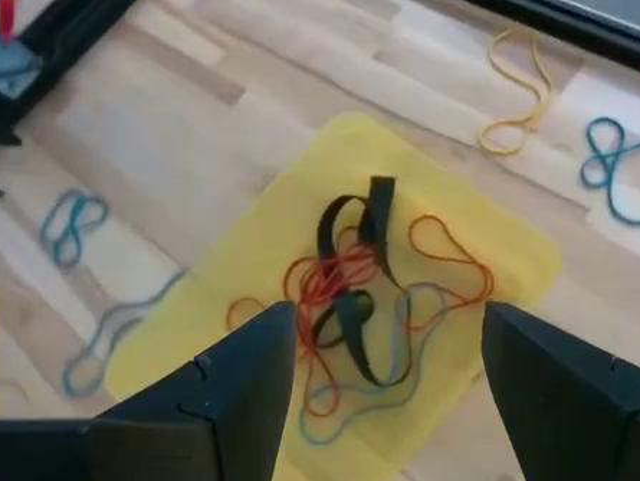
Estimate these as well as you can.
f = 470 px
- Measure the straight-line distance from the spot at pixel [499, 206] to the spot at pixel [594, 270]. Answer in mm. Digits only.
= 81
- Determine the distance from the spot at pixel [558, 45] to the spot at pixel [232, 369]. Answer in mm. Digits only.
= 424
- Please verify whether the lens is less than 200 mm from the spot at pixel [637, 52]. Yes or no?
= No.
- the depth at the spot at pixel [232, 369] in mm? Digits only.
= 72
